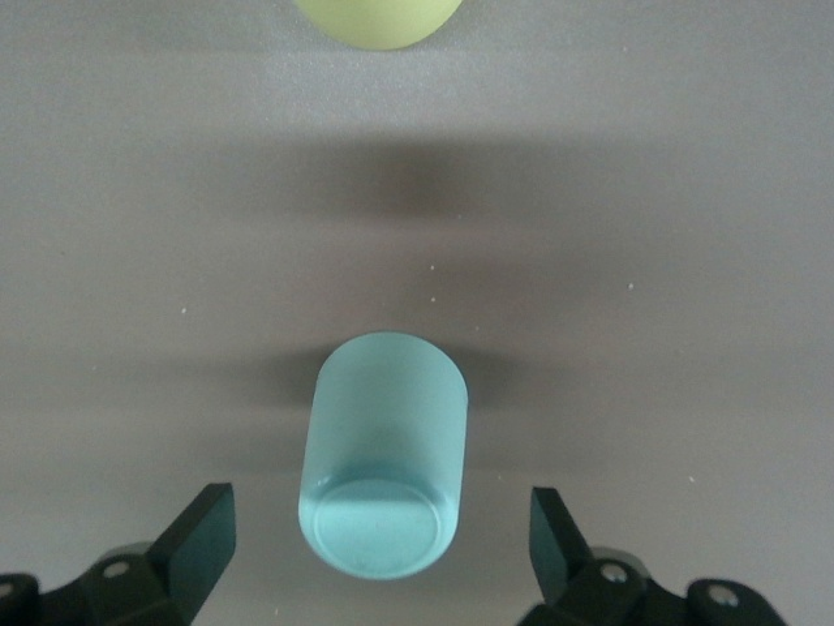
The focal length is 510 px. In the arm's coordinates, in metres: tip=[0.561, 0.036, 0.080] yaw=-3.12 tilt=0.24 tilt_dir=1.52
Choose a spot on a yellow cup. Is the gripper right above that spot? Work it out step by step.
Yellow cup: pixel (372, 25)
Going straight down, the gripper lands at: (387, 493)
Gap right in the picture: about -0.003 m
Gap up in the picture: about 0.145 m
Picture right, in the arm's axes = (cos(yaw), sin(yaw)) = (cos(-3.12), sin(-3.12)) = (-1.000, -0.022)
Picture up, in the arm's axes = (-sin(yaw), cos(yaw)) = (0.022, -1.000)
Move = gap right * picture right + gap up * picture up = -0.003 * (-1.000, -0.022) + 0.145 * (0.022, -1.000) = (0.006, -0.145) m
New position = tip + move = (0.561, 0.036) + (0.006, -0.145) = (0.567, -0.109) m
Distance to move = sqrt(0.006^2 + (-0.145)^2) = 0.145 m
Lined up (within 0.02 m)? 0.145 >= 0.02, so no
